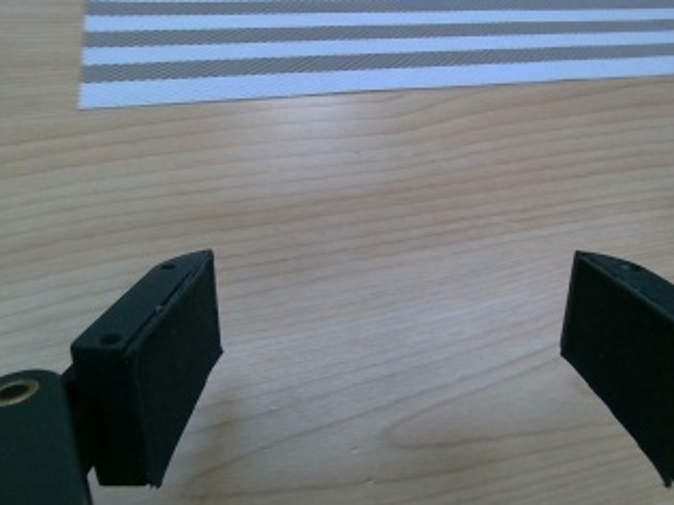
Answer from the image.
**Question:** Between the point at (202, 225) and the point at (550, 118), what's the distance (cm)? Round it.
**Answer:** They're about 15 cm apart.

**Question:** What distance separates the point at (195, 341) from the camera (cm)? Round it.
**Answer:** It's roughly 9 cm from the lens.

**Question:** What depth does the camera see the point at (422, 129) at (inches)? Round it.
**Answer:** It's about 7 in away.

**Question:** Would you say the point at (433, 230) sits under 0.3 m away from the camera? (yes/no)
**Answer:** Yes.

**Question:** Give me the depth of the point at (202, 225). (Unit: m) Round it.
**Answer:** Approximately 0.15 m.

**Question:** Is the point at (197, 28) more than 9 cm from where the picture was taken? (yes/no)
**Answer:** Yes.

